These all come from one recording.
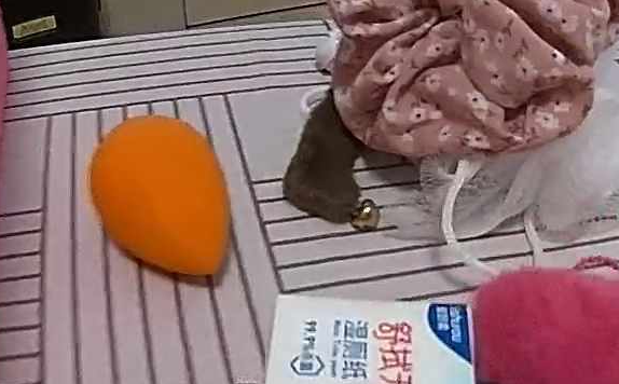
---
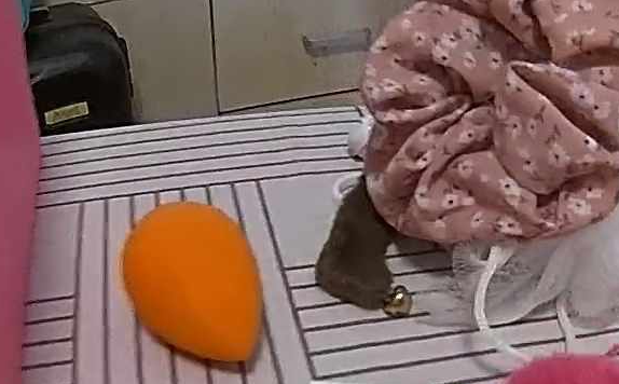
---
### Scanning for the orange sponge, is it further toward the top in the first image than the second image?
Yes.

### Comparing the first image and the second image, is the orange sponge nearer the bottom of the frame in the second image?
Yes.

